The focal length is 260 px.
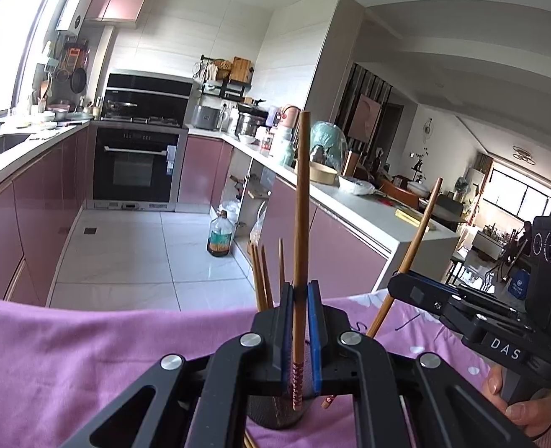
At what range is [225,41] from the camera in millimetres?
2146

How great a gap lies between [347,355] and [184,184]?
2.309 meters

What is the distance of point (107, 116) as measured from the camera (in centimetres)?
170.3

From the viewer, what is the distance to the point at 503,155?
4.073m

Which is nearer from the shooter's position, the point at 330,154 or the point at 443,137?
the point at 330,154

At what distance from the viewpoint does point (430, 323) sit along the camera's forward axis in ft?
1.546

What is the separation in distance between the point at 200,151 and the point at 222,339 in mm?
2016

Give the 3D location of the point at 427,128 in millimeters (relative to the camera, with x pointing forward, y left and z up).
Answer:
(4010, -2831, 1822)

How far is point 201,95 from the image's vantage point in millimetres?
2321

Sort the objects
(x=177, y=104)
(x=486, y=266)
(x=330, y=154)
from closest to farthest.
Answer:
(x=330, y=154) < (x=177, y=104) < (x=486, y=266)

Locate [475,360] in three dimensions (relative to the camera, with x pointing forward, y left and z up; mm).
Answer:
(363, -416, -295)

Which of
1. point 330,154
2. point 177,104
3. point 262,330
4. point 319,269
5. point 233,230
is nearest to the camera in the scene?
point 262,330

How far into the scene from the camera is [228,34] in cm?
212.0

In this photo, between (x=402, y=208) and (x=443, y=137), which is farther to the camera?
(x=443, y=137)

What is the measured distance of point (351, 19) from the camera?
1.408m

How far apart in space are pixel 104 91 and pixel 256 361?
8.904ft

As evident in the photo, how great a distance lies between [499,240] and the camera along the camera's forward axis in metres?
3.420

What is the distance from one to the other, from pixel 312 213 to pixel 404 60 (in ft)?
8.516

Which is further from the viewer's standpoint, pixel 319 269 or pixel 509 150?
pixel 509 150

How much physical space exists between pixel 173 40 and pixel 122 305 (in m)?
2.352

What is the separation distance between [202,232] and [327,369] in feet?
6.895

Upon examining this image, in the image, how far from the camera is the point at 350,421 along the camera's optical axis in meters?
0.251

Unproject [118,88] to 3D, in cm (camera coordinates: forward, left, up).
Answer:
(181.8, 149.3, 123.8)
